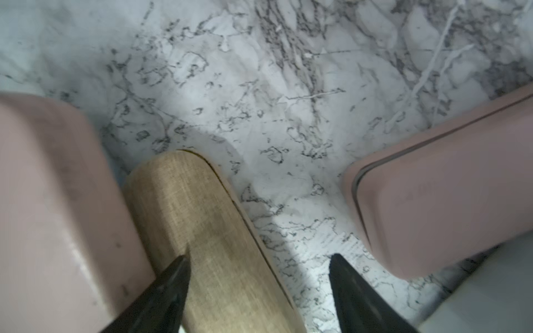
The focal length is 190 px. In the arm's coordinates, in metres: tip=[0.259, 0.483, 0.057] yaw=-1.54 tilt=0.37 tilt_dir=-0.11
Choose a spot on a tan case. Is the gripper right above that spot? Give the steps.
Tan case: pixel (201, 219)
Going straight down, the gripper lands at: (260, 253)
Gap right in the picture ≈ -0.033 m
Gap up in the picture ≈ 0.020 m
Picture right, in the arm's axes = (cos(yaw), sin(yaw)) = (cos(-1.54), sin(-1.54)) = (0.031, -1.000)
Picture up, in the arm's axes = (-sin(yaw), cos(yaw)) = (1.000, 0.031)
Move = gap right × picture right + gap up × picture up = -0.033 × (0.031, -1.000) + 0.020 × (1.000, 0.031) = (0.019, 0.034) m
Target = tip + move = (0.259, 0.483) + (0.019, 0.034) = (0.278, 0.517) m
Distance to move = √(0.019² + 0.034²) = 0.039 m
Lined up (within 0.02 m)? 0.039 ≥ 0.02, so no
